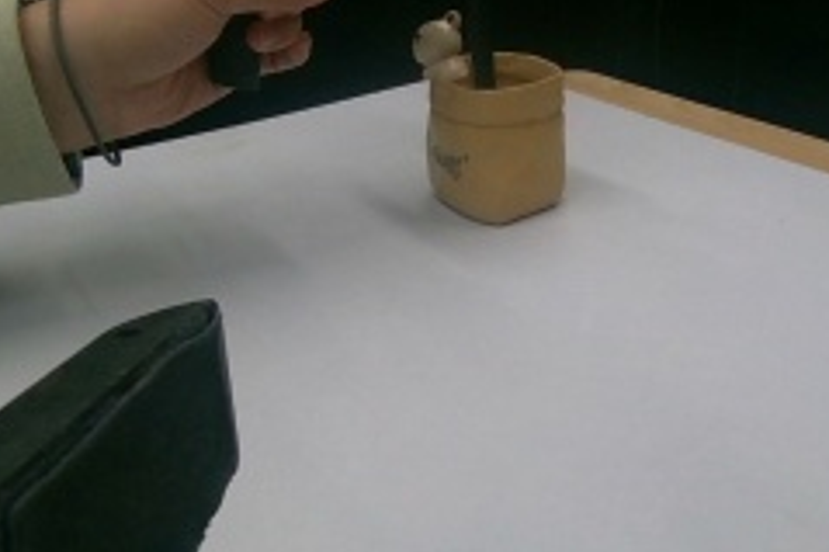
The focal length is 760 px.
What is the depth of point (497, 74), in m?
0.439
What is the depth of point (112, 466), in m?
0.065
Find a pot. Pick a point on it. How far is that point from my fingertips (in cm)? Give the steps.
Where the fingertips would meet: at (585, 318), depth ≈ 11.2 cm
Pot: at (494, 133), depth ≈ 39.6 cm
Forward = object depth - fingertip depth = 39.6 - 11.2 = 28.4 cm
Right of the fingertips ≈ -2.5 cm
Down from the fingertips ≈ -8.0 cm
Distance = sqrt(forward^2 + right^2 + down^2) = sqrt(28.4^2 + (-2.5)^2 + (-8.0)^2) = 29.6 cm
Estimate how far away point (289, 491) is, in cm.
25.3
